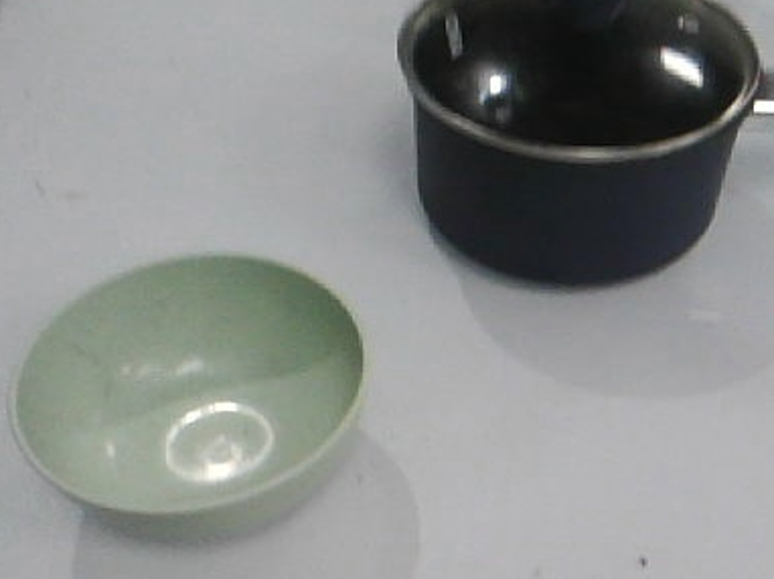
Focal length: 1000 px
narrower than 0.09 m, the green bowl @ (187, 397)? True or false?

false

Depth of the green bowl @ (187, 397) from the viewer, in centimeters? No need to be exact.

It's about 45 cm away.

